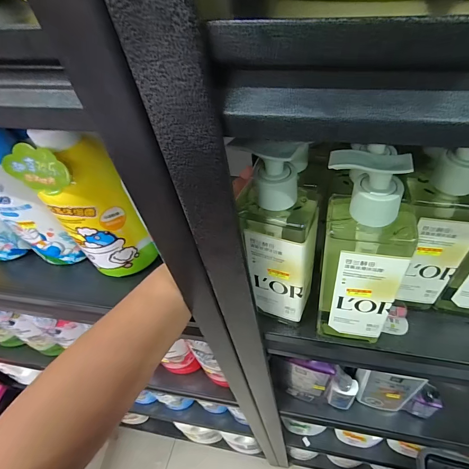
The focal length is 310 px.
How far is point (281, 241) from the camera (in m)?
0.262
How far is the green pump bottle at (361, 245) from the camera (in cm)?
27.7
